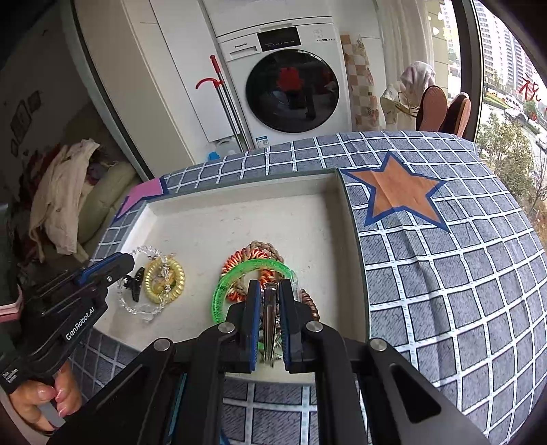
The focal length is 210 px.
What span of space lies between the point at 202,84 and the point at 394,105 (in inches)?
33.13

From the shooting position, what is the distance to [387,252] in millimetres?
178

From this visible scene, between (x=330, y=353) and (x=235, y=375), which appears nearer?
(x=330, y=353)

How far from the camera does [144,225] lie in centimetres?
28.9

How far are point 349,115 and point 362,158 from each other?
0.984 metres

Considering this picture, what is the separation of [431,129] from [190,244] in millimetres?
810

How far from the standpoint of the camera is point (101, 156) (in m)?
0.867

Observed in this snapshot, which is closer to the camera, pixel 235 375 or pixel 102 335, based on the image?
pixel 235 375

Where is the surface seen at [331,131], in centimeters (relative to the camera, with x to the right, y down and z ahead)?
(37.1, -59.4, 108.4)

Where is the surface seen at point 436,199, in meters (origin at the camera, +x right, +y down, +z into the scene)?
(0.210, -0.043, 0.198)

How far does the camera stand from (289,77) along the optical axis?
0.849 meters

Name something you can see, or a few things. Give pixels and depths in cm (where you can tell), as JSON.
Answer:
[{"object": "brown braided cord", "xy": [267, 248]}, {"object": "yellow coil band", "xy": [164, 281]}, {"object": "grey checked cloth", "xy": [444, 274], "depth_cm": 14.4}, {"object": "bead bracelet", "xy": [144, 308]}, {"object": "thin metal clip", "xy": [270, 315], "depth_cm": 11.3}, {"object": "orange coil band", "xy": [232, 262]}]

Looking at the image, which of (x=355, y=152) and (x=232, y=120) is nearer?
(x=355, y=152)

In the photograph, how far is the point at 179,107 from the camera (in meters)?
0.851

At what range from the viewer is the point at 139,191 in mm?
414

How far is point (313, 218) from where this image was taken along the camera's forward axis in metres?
0.229

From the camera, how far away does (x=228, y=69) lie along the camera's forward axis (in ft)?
2.690

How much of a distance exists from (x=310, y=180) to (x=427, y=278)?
167mm
